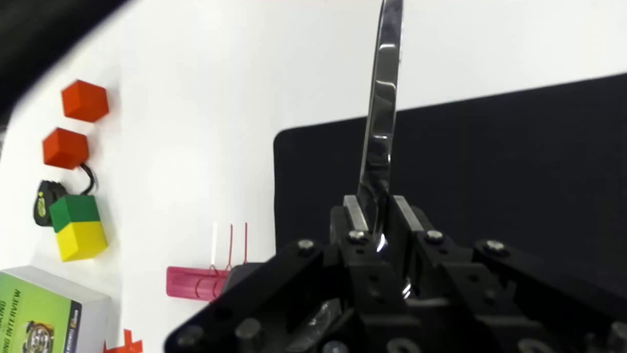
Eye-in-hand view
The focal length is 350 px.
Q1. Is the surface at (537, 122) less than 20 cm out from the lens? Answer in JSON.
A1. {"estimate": false}

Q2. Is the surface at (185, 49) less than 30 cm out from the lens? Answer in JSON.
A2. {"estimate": false}

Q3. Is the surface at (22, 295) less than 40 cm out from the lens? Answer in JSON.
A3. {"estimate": false}

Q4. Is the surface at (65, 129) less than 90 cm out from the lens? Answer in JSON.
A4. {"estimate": true}

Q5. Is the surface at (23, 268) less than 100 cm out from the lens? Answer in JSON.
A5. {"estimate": true}

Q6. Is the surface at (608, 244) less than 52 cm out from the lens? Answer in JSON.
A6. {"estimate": true}

